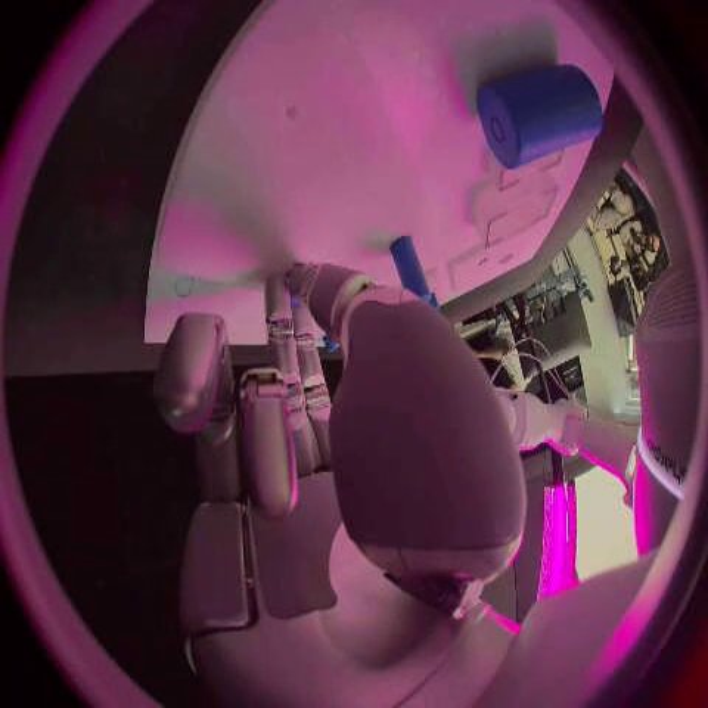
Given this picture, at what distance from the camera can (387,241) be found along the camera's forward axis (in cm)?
12.6

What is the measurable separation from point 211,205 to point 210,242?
0.79 inches

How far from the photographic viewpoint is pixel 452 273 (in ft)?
0.720

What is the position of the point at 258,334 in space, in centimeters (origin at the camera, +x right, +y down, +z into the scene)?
(-10.2, -1.7, 21.0)

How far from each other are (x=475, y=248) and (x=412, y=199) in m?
0.119

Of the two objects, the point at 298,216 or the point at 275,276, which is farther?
the point at 275,276

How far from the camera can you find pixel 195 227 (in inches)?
2.68

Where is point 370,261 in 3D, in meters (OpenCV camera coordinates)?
(0.016, -0.055, 0.143)

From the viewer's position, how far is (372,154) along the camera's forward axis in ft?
0.228

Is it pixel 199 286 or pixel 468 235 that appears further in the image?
pixel 468 235

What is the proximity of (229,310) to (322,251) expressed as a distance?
0.089 m

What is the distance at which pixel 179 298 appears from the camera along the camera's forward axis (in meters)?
0.109

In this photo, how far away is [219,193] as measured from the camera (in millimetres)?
61

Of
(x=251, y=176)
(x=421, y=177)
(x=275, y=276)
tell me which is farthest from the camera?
(x=275, y=276)

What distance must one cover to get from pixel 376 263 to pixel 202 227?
118 millimetres

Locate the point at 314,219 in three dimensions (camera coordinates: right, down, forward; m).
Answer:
(-0.018, -0.055, 0.092)

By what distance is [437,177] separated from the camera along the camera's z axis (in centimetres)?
8.8

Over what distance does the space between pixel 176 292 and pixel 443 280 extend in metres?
0.274

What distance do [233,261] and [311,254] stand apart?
4.7 centimetres

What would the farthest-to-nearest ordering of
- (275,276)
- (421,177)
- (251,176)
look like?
(275,276) → (421,177) → (251,176)

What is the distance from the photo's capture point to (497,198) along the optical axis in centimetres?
9.7

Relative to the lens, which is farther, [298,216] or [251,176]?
[298,216]

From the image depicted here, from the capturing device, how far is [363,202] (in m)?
0.092
